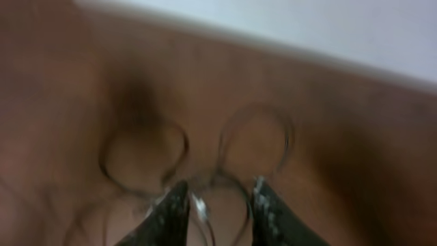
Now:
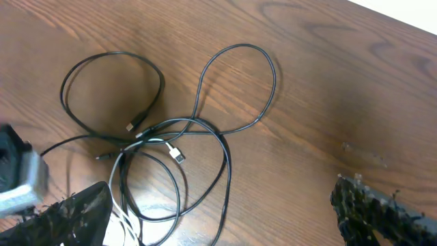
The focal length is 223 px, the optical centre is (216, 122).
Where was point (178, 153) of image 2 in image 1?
[204, 206]
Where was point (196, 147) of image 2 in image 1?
[220, 200]
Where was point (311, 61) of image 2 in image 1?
[319, 114]
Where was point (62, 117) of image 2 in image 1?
[100, 177]
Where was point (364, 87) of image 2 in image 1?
[373, 135]
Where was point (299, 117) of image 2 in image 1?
[315, 167]
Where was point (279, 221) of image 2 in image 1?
out of view
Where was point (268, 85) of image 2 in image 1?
[282, 139]
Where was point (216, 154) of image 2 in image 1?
[239, 207]
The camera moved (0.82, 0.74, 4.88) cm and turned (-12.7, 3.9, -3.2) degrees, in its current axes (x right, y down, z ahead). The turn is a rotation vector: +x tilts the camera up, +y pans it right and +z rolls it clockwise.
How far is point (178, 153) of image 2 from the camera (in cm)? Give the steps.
In image 1: (204, 206)
Lens distortion: small
Without the rotation = (204, 206) rotated by (12.7, -3.9, 3.2) degrees = (187, 152)
Disparity in x = 187 - 178 = 9 px, too small to triangulate
Depth by eye ≈ 38.6 cm
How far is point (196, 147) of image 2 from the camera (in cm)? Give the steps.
In image 1: (220, 200)
Lens distortion: small
Without the rotation = (220, 200) rotated by (12.7, -3.9, 3.2) degrees = (202, 147)
Disparity in x = 202 - 196 = 6 px, too small to triangulate
Depth by eye ≈ 39.2 cm
